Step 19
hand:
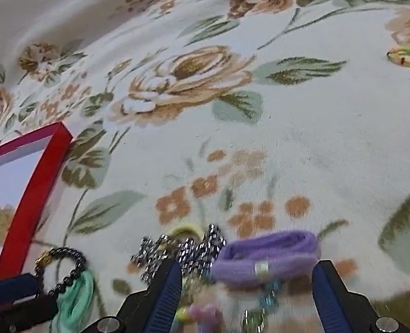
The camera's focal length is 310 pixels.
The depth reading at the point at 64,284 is 18.9 cm.
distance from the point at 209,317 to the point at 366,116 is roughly 15.1 cm
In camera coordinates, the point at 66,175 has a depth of 30.6 cm.
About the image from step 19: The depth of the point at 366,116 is 17.3 cm.
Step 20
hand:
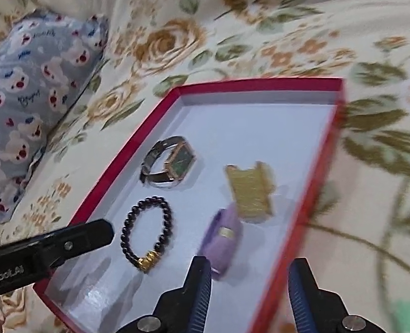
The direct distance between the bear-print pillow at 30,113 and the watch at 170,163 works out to 49.6 cm.
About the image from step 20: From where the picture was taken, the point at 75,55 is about 68.2 cm away.
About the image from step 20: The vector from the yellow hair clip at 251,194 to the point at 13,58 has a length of 68.7 cm.
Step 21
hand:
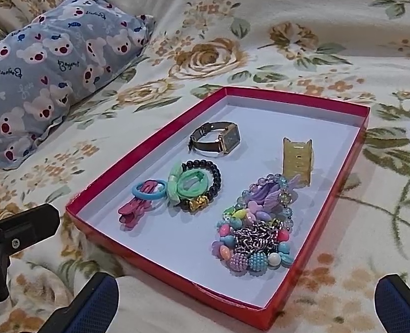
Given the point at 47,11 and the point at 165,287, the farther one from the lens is the point at 47,11.
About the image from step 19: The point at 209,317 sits 14.1 cm from the camera.
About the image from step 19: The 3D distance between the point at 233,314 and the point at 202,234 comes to 5.3 cm.
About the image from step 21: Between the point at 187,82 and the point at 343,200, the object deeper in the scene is the point at 187,82.
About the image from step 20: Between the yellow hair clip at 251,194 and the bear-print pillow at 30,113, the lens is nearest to the yellow hair clip.
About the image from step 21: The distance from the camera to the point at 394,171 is 26.3 cm.
